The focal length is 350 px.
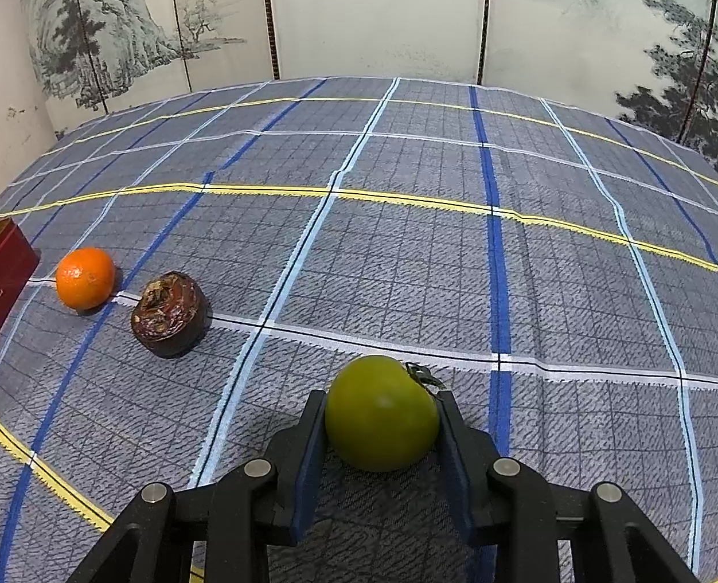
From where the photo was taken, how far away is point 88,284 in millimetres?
155

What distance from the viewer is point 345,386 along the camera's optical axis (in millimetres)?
99

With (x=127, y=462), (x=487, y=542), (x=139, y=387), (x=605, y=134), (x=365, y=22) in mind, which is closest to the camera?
(x=487, y=542)

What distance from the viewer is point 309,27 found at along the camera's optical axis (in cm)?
65.4

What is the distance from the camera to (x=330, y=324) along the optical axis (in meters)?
0.153

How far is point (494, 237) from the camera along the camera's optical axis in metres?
0.187

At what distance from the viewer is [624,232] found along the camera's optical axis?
191 millimetres

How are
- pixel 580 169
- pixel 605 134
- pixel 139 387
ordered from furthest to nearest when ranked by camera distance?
pixel 605 134, pixel 580 169, pixel 139 387

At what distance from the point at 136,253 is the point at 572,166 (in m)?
0.347

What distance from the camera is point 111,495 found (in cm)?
10.0

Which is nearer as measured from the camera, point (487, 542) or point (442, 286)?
point (487, 542)

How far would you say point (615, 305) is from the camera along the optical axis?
15.0 centimetres

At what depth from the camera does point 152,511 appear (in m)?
0.054

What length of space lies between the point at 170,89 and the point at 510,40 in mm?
1115

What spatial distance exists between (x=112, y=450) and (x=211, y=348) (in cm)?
6.8

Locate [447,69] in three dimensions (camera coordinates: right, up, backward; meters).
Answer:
(0.193, 0.510, -0.669)

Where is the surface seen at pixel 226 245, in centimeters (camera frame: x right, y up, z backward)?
(-7.8, 2.7, -19.6)

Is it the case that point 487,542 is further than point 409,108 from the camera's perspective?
No

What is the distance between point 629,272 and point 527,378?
112 millimetres

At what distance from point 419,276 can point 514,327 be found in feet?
0.171

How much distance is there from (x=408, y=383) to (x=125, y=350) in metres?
0.142

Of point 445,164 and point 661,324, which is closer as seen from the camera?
point 661,324

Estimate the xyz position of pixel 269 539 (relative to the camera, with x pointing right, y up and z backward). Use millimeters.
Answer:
(-20, -52, -60)
